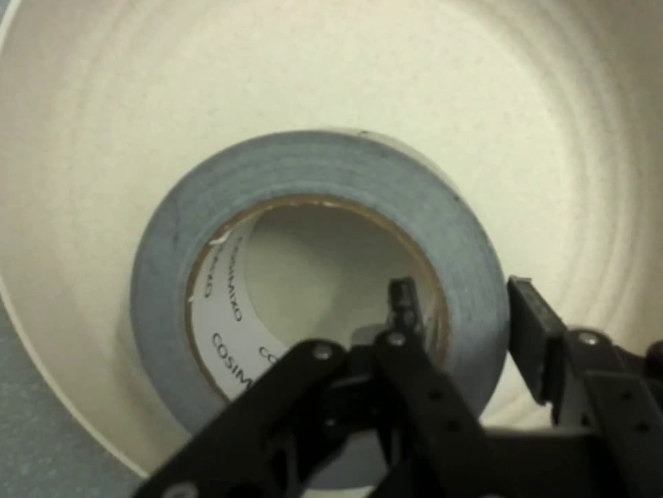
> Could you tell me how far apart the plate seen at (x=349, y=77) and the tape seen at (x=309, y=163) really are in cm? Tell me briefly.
Around 6.1 cm, point to point.
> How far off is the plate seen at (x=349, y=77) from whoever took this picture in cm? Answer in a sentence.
It's 18.7 cm away.
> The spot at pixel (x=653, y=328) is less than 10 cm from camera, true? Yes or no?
No
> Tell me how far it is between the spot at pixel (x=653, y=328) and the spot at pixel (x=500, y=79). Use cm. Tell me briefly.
Straight line: 10.3 cm.
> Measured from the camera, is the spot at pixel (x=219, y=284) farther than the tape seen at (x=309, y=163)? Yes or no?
Yes
